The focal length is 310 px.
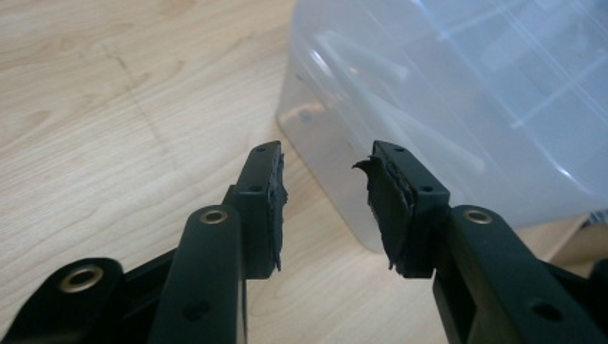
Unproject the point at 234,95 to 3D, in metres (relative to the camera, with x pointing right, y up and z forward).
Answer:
(-0.065, 0.072, 0.292)

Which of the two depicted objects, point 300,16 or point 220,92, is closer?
point 300,16

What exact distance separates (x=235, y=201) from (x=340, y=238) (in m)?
0.20

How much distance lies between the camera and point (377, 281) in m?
0.26

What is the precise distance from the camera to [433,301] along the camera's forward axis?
10.49 inches

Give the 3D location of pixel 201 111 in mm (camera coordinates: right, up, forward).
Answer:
(-92, 55, 279)

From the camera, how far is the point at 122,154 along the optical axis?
0.825ft

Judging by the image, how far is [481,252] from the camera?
0.203 feet

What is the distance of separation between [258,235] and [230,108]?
0.23 meters

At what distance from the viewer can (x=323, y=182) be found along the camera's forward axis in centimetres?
27.5

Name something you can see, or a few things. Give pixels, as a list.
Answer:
- box [446,108]

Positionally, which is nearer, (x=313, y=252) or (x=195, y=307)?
(x=195, y=307)

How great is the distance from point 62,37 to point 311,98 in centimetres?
23.7

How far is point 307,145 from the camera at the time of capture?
0.871 ft

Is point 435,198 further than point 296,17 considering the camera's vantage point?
No

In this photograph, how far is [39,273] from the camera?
213 millimetres

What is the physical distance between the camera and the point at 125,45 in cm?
28.5

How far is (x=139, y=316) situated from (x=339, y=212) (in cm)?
22.1
